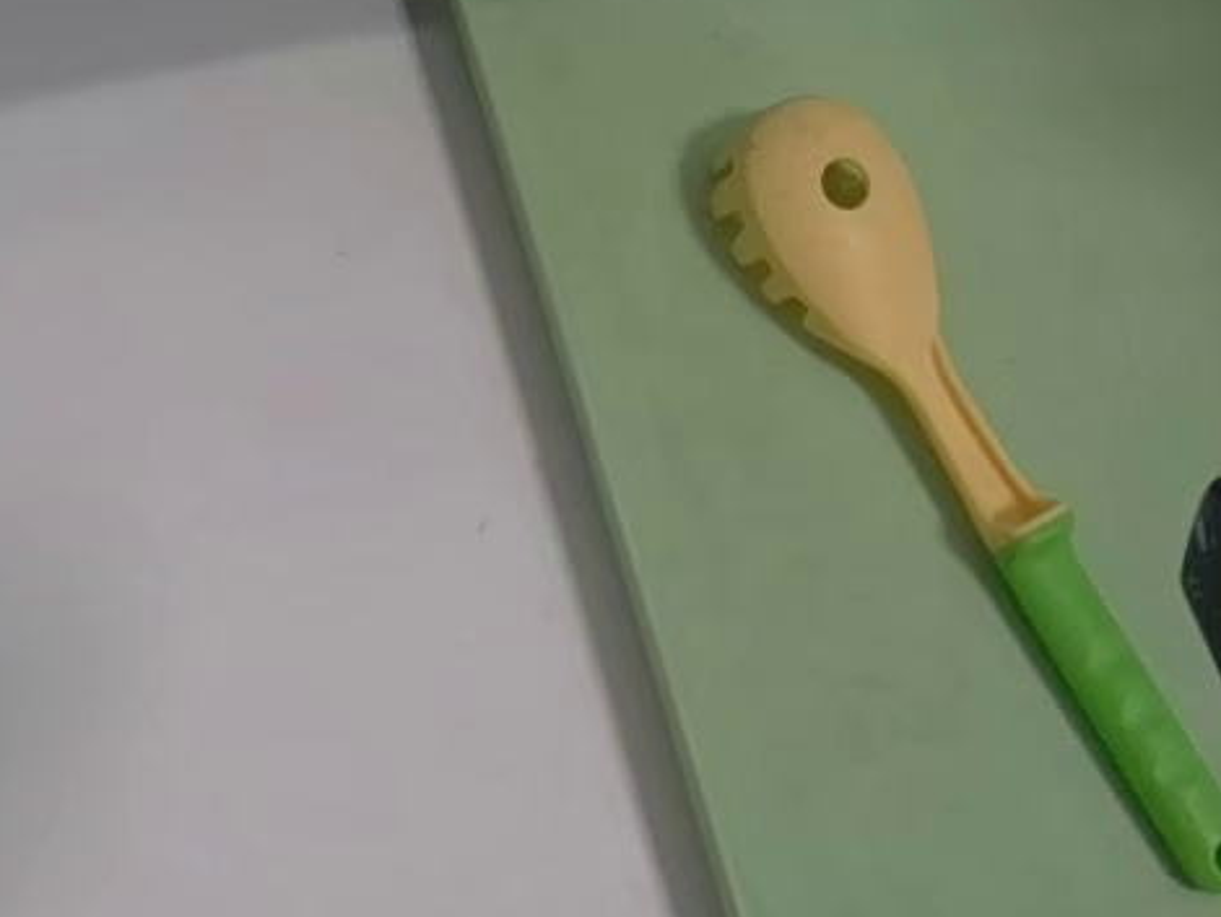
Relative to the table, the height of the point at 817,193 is 2.2cm.
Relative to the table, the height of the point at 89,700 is 0.0cm.
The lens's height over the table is 30.4cm.
